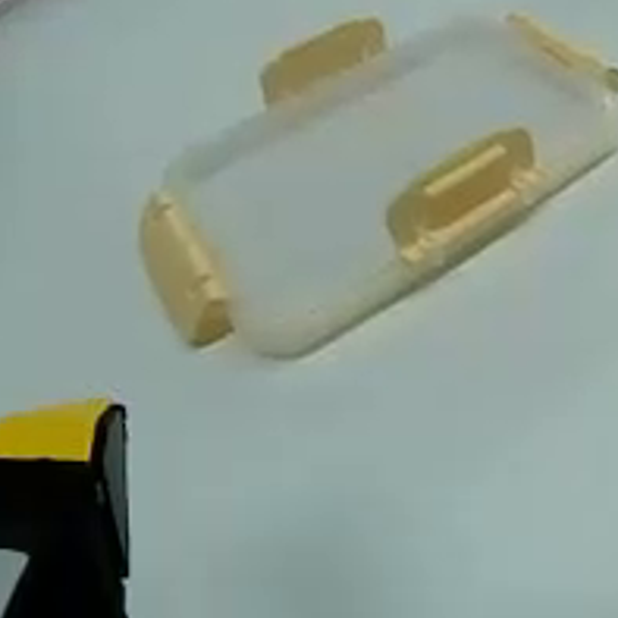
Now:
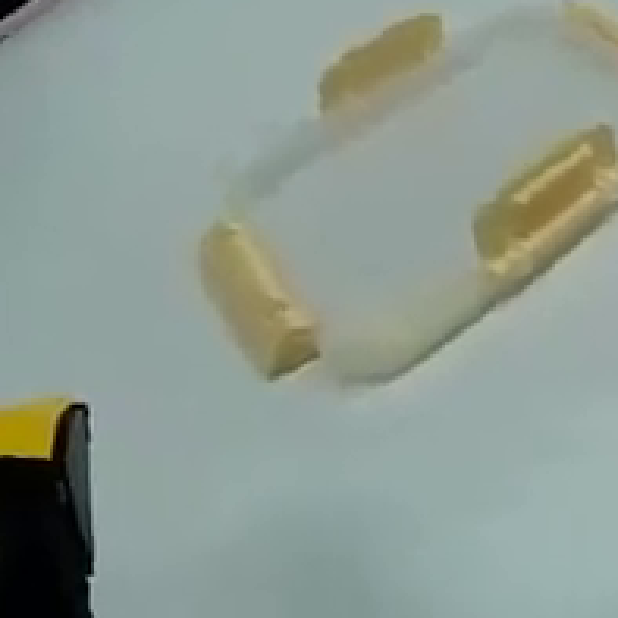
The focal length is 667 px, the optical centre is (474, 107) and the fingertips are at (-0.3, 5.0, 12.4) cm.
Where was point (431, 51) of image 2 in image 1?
[371, 53]
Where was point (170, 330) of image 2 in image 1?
[107, 302]
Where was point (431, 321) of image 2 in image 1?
[344, 304]
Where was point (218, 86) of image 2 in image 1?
[174, 78]
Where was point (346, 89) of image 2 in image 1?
[284, 85]
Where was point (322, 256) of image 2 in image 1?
[252, 239]
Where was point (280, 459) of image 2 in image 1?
[195, 425]
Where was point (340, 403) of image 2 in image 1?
[255, 375]
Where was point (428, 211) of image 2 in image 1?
[349, 201]
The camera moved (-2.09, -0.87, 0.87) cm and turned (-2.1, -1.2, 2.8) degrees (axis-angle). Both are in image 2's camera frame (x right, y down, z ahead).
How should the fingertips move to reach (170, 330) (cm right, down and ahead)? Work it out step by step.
Same point in image 1: (107, 302)
Lens distortion: too large to triangulate
Depth by eye ≈ 21.1 cm
Right of the camera ≈ -10.9 cm
Down from the camera ≈ 8.0 cm
From the fingertips = (right, down, depth) - fingertips = (-10.9, 8.0, 21.1) - (-0.3, 5.0, 12.4) = (-10.6, 3.0, 8.7) cm
Between the fingers? no
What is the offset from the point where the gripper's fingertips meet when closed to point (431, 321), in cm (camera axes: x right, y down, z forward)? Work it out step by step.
Same point in image 1: (344, 304)
Lens distortion: small
Without the rotation = (344, 304) rotated by (2.1, 1.2, -2.8) degrees = (369, 283)
Parallax in x = 369 - 431 = -62 px
Pixels from centre = 369 - 474 = -105 px
Depth = (focal length × move right - pixels from centre × move ahead) / parallax = (667 × (-2.09) - (-105) × 0.87) / (-62) = (-1394.03 - (-91.35)) / (-62) = -1302.68 / (-62) = 21.0 cm
Right of the camera ≈ -1.4 cm
Down from the camera ≈ 7.0 cm
From the fingertips = (right, down, depth) - fingertips = (-1.4, 7.0, 21.0) - (-0.3, 5.0, 12.4) = (-1.1, 2.0, 8.6) cm
Between the fingers? no
